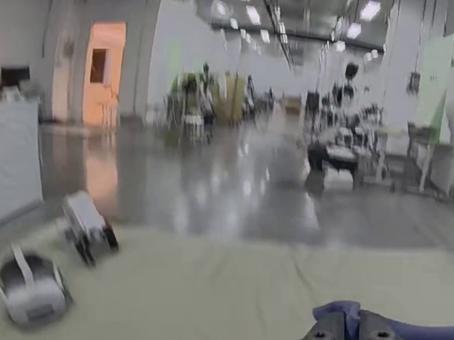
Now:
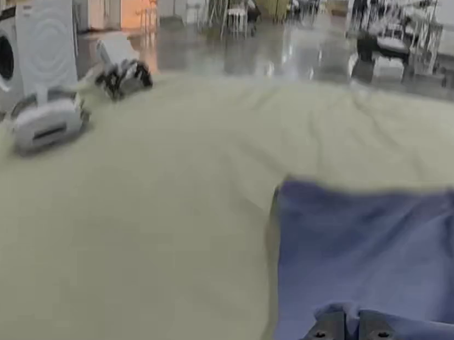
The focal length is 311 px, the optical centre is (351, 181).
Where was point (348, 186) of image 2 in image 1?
out of view
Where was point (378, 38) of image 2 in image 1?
[327, 147]
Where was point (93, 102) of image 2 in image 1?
[67, 266]
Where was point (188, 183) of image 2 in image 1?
out of view
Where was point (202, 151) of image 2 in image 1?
out of view
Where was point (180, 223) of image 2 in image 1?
out of view
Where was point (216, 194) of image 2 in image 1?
out of view
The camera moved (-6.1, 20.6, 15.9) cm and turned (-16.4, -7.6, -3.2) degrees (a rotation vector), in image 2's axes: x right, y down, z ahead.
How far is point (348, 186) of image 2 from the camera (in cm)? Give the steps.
In image 1: out of view, so can't triangulate
Depth: about 47.8 cm
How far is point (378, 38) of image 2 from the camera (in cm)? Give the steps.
In image 1: (327, 147)
Lens distortion: too large to triangulate
Depth: about 379.2 cm
